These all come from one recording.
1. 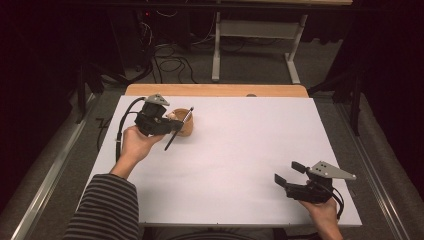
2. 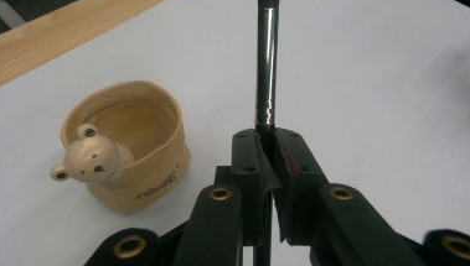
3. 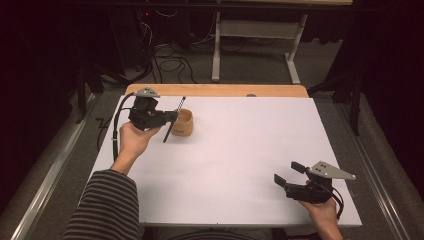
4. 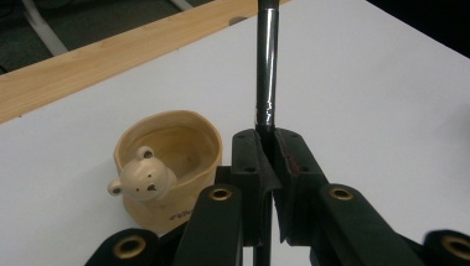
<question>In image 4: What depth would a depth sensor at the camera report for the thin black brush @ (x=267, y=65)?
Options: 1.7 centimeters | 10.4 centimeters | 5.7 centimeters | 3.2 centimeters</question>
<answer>10.4 centimeters</answer>
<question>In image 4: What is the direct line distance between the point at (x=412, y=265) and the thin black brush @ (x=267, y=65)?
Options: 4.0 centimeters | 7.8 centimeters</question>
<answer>7.8 centimeters</answer>
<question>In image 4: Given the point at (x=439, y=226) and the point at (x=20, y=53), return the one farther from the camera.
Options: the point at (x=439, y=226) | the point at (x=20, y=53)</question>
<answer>the point at (x=20, y=53)</answer>
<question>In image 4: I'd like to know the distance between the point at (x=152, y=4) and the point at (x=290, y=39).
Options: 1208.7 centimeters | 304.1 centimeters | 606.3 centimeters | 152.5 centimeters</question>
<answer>152.5 centimeters</answer>
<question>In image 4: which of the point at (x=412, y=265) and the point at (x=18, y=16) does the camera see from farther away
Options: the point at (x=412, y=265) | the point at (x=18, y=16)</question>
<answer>the point at (x=18, y=16)</answer>
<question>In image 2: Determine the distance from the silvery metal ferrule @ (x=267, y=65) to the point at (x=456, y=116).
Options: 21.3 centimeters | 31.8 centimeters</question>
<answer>31.8 centimeters</answer>
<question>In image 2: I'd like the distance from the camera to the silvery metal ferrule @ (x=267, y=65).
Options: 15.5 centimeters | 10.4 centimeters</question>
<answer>10.4 centimeters</answer>
